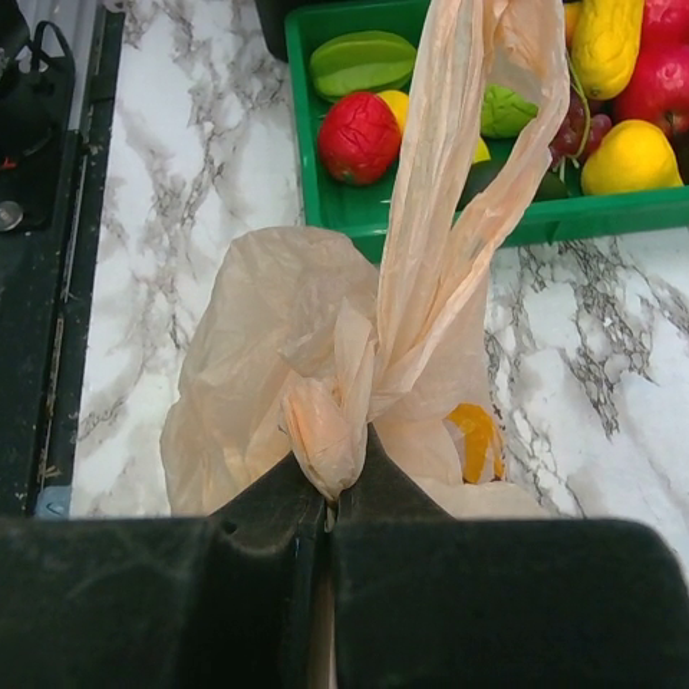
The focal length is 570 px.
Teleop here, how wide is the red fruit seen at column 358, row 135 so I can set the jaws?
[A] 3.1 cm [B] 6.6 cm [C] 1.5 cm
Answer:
[B]
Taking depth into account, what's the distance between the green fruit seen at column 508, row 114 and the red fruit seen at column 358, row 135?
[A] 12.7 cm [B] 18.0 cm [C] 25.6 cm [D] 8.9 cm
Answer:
[A]
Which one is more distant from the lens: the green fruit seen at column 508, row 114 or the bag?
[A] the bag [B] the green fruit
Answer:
[B]
